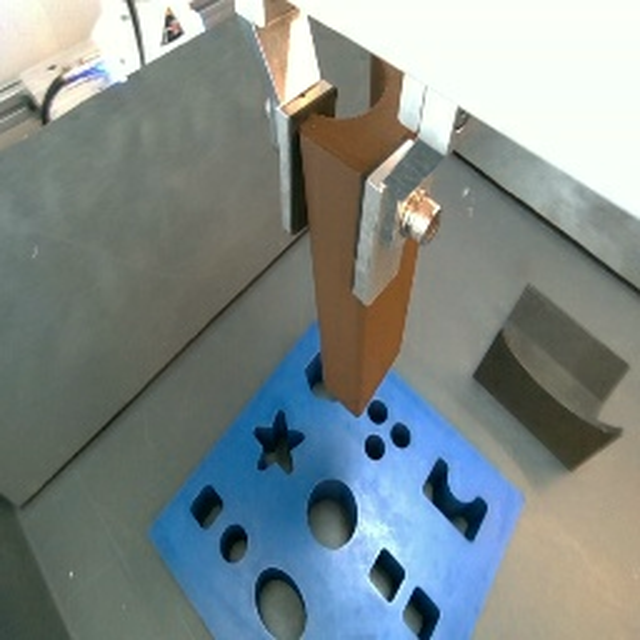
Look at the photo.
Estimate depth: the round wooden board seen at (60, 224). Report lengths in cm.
not in view
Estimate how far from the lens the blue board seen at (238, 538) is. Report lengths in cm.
35.3
